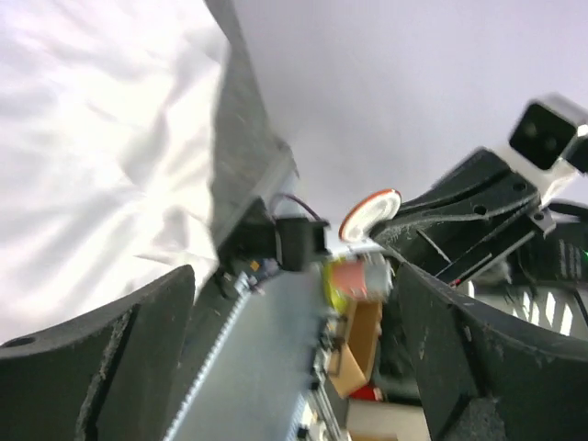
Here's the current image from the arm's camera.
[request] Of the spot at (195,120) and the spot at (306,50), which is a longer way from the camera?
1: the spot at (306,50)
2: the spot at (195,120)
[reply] 1
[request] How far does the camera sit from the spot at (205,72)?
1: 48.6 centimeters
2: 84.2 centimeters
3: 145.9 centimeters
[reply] 1
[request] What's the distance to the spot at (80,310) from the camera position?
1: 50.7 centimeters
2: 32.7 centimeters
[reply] 2
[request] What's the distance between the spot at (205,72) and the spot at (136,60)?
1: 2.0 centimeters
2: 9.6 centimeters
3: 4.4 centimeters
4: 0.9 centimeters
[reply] 2
